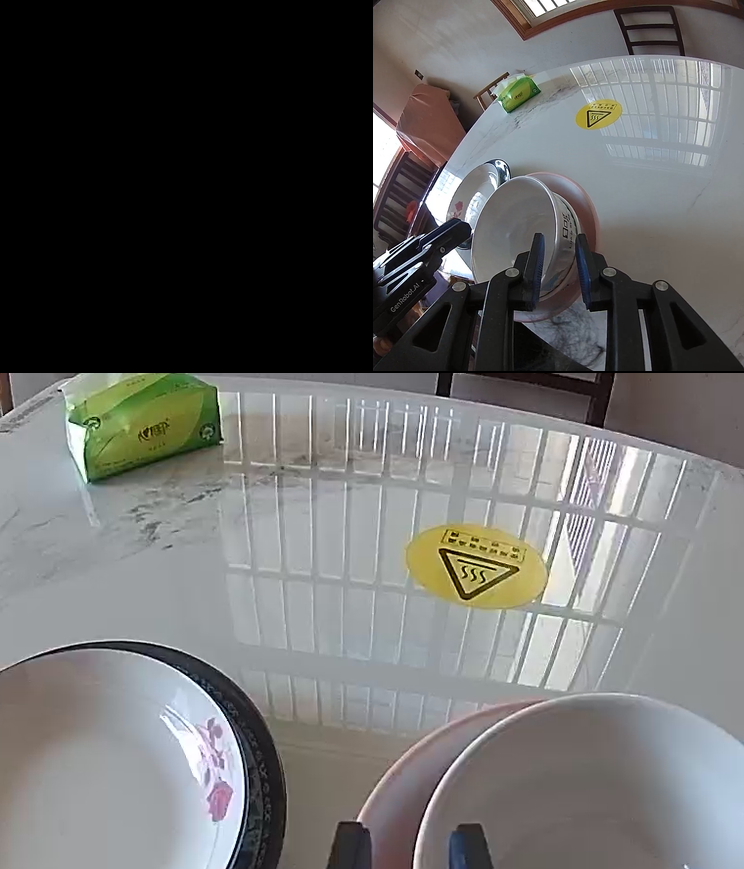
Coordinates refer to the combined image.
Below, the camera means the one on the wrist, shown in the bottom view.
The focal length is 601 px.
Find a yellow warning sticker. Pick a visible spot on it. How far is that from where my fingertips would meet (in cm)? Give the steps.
Where the fingertips would meet: at (405, 837), depth ≈ 13.1 cm
Yellow warning sticker: at (478, 563), depth ≈ 39.6 cm
Ahead = object depth − fingertip depth = 39.6 − 13.1 = 26.5 cm
Right of the fingertips ≈ 4.8 cm
Down from the fingertips ≈ -11.3 cm
Distance = √(ahead² + right² + down²) = √(26.5² + 4.8² + (-11.3)²) = 29.2 cm
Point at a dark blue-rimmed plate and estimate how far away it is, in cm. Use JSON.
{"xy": [271, 786], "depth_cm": 22.6}
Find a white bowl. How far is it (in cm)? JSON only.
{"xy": [611, 843], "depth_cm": 17.4}
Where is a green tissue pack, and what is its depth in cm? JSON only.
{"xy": [141, 430], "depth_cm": 43.7}
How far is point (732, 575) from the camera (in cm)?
42.6
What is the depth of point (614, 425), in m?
1.10
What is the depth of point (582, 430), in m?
0.59
